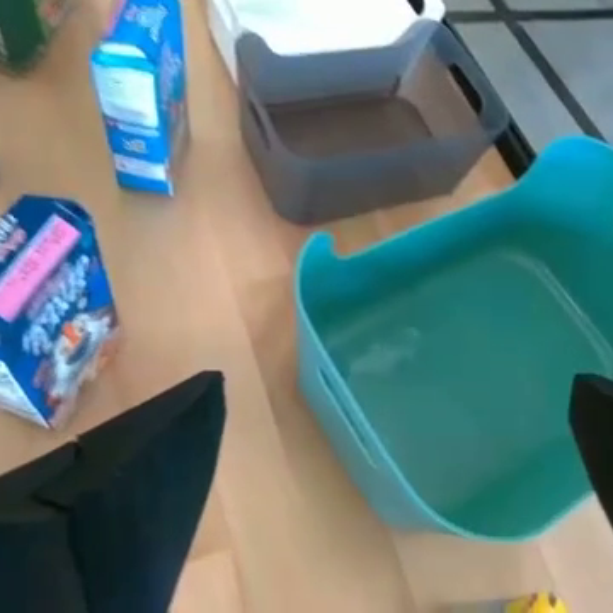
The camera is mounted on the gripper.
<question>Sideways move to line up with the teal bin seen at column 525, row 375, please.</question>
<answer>12.0 centimetres to the right to line up with the teal bin seen at column 525, row 375.</answer>
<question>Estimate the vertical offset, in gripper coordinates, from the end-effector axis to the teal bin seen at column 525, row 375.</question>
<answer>The up/down move of the end effector in its own frame that lines it up with the teal bin seen at column 525, row 375 is 14.4 centimetres down.</answer>
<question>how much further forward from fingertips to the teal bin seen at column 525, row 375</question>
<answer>Roughly 28.2 centimetres ahead of the tips.</answer>
